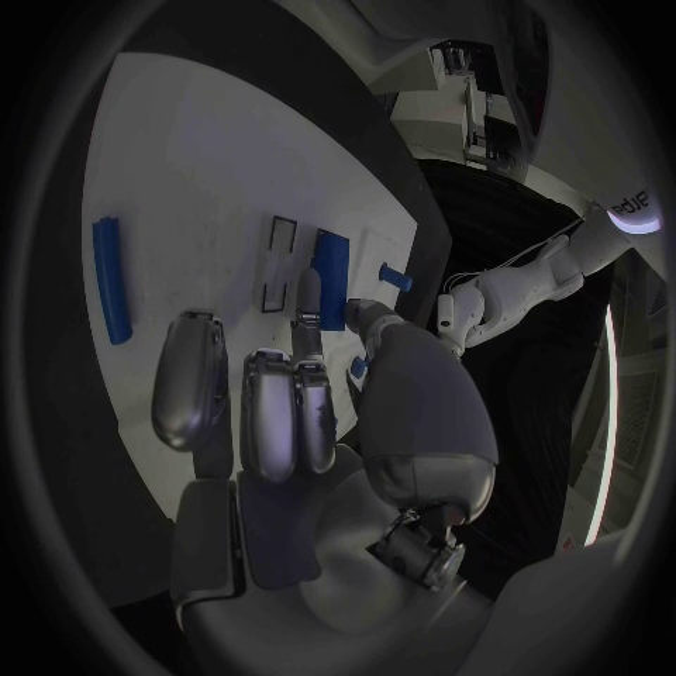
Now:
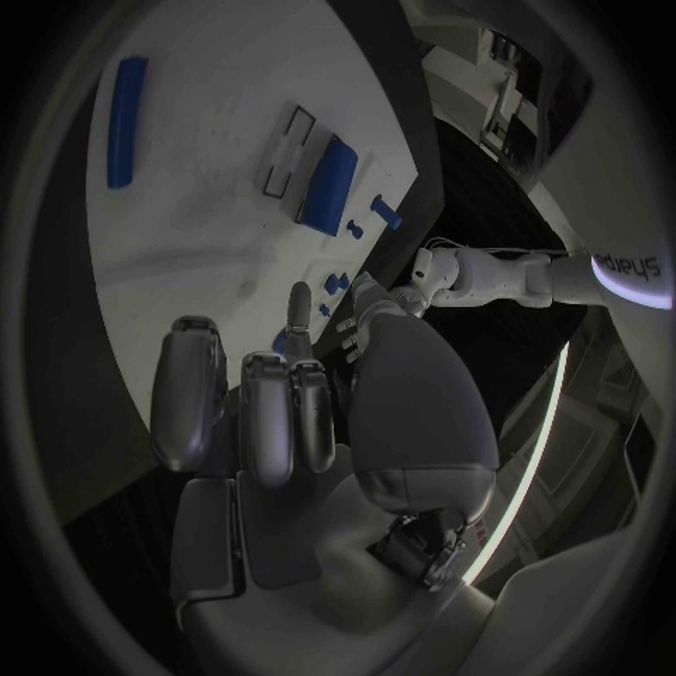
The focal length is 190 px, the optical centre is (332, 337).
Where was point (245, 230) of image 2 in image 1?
[255, 348]
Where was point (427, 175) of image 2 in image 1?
[426, 220]
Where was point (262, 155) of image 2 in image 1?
[254, 274]
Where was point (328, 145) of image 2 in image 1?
[316, 242]
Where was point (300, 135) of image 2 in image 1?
[286, 243]
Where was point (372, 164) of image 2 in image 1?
[368, 236]
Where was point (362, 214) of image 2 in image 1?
[372, 289]
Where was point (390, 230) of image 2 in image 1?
[404, 294]
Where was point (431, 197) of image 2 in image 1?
[437, 239]
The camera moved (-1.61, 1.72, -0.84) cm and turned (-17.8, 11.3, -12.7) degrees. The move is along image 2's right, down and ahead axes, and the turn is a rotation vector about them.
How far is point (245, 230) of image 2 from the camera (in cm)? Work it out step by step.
Match in image 1: (255, 348)
Lens distortion: too large to triangulate
Estimated depth ≈ 13.9 cm
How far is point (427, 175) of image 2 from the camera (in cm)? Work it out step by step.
Match in image 1: (426, 220)
Lens distortion: too large to triangulate
Estimated depth ≈ 30.3 cm
